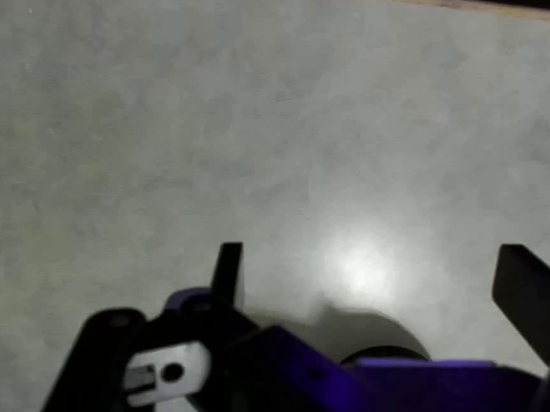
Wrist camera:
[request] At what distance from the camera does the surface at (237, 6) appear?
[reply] 18.9 in.
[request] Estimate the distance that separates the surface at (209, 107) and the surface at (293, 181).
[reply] 4.9 in.
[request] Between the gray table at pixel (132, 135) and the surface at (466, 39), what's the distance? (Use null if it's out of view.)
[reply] 14.7 in.
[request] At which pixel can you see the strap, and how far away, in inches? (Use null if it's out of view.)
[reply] null
